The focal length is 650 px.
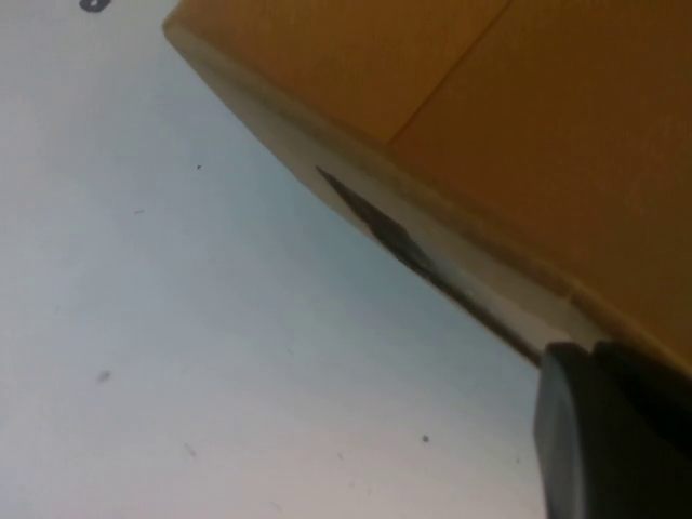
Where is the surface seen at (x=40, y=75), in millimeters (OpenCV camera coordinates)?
(-243, -164, 542)

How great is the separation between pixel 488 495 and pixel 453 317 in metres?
0.099

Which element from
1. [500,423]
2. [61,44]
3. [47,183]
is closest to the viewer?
[500,423]

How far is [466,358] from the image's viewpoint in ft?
1.199

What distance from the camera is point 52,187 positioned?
48.2 centimetres

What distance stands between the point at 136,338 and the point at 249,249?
0.090m

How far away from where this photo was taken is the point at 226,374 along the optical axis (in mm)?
387

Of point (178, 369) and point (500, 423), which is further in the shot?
point (178, 369)

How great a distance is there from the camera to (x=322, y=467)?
13.86 inches

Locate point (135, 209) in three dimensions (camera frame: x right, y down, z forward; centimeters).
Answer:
(-14.0, -4.5, 45.7)

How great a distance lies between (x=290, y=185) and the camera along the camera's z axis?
44.5 centimetres

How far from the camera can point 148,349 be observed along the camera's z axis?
40.3 centimetres

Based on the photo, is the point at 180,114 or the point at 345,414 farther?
the point at 180,114

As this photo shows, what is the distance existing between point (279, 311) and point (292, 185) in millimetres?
95

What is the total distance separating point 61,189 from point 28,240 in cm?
4.4

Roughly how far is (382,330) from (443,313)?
0.122 ft

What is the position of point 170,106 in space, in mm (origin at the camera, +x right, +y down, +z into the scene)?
(-126, -127, 498)

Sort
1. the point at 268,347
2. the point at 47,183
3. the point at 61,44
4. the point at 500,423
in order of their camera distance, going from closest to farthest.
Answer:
the point at 500,423 → the point at 268,347 → the point at 47,183 → the point at 61,44

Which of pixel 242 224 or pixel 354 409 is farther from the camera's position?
pixel 242 224

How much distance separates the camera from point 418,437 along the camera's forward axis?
1.148ft

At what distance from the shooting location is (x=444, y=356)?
1.209 ft

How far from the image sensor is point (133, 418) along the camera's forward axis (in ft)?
1.259

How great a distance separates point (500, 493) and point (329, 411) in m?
0.099
